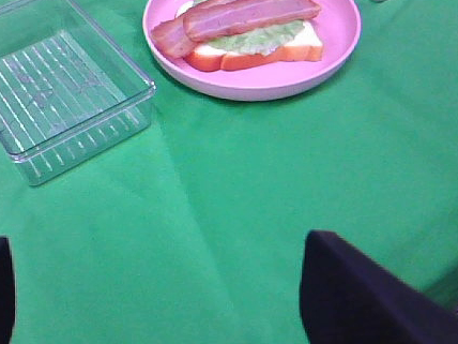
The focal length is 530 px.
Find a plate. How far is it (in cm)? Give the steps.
Position in the image: (272, 80)
Endpoints: (142, 27), (360, 27)
Size in the image = 360 - 142 = 218 px
True size ≈ 20.8 cm
Distance from the camera = focal length * true size / size in the image = 530 * 20.8 / 218 = 50.6 cm
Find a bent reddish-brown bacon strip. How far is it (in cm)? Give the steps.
Position in the image: (281, 5)
Endpoints: (183, 28), (311, 0)
Size in the image = sqrt((311 - 183)^2 + (28 - 0)^2) = 131 px
True size ≈ 13.4 cm
Distance from the camera = focal length * true size / size in the image = 530 * 13.4 / 131 = 54.2 cm
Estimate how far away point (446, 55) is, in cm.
51.4
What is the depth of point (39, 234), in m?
0.413
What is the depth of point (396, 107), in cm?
47.4
